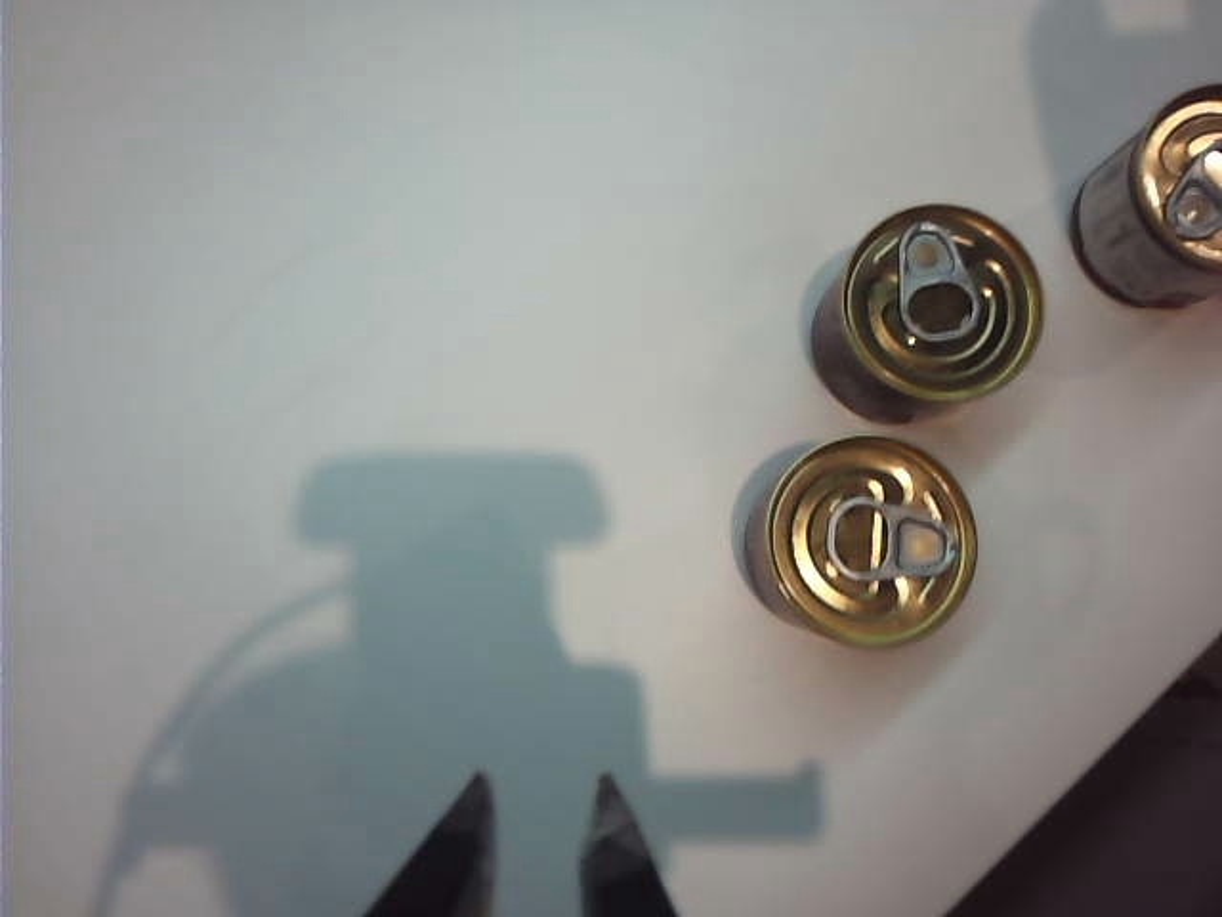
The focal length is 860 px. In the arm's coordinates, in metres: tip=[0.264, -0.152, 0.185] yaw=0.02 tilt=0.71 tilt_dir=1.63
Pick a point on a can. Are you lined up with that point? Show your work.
Can: pixel (930, 316)
Where the gripper would land, going straight down: (608, 707)
Gap right in the picture ~ 0.083 m
Gap up in the picture ~ 0.104 m
Picture right, in the arm's axes = (cos(yaw), sin(yaw)) = (cos(0.02), sin(0.02)) = (1.000, 0.020)
Picture up, in the arm's axes = (-sin(yaw), cos(yaw)) = (-0.020, 1.000)
Move = gap right * picture right + gap up * picture up = 0.083 * (1.000, 0.020) + 0.104 * (-0.020, 1.000) = (0.081, 0.106) m
Target = tip + move = (0.264, -0.152) + (0.081, 0.106) = (0.345, -0.046) m
Length of the move = sqrt(0.081**2 + 0.106**2) = 0.133 m
Lined up (within 0.02 m)? 0.133 >= 0.02, so no
